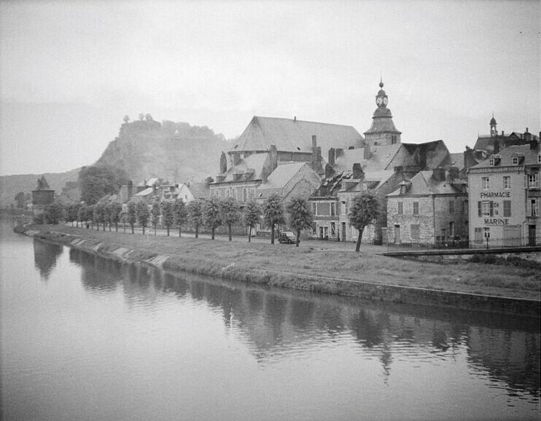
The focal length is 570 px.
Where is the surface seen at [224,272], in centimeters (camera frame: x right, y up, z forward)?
(-312, -427, 3894)

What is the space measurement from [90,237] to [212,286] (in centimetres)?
4061

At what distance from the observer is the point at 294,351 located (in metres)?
21.9

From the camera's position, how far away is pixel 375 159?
5541cm

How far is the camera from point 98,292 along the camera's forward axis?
35969 mm

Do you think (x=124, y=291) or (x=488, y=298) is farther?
(x=124, y=291)

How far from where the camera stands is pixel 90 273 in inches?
1768

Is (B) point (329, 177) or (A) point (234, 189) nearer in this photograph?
(B) point (329, 177)

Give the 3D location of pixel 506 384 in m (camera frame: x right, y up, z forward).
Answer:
(7.47, -5.51, 18.02)

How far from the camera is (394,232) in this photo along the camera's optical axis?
43812mm

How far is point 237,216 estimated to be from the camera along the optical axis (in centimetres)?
5306

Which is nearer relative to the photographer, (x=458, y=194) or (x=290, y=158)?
(x=458, y=194)

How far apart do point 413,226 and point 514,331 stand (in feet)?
65.9

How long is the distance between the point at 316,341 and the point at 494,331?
729cm

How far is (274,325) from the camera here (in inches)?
1021

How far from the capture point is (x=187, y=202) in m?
72.3

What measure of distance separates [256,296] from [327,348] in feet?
36.0

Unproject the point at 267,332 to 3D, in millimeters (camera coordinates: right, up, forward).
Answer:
(-143, -5322, 24781)

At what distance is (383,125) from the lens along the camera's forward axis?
262 feet

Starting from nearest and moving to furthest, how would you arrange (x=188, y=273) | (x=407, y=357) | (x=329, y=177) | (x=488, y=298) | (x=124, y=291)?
1. (x=407, y=357)
2. (x=488, y=298)
3. (x=124, y=291)
4. (x=188, y=273)
5. (x=329, y=177)

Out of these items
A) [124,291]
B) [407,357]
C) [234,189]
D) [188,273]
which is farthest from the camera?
[234,189]

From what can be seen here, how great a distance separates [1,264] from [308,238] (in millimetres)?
27083

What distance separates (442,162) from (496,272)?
2757 cm
